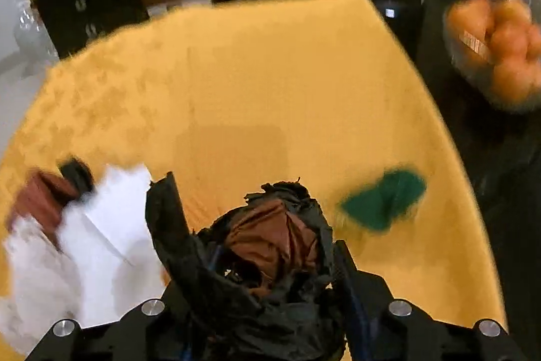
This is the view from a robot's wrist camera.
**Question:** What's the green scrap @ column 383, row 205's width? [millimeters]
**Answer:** Best guess: 27 millimeters.

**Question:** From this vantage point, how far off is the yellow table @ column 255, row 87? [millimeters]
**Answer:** The camera is 299 millimeters from the yellow table @ column 255, row 87.

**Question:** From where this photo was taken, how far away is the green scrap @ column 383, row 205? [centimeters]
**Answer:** Somewhere near 17.6 centimeters.

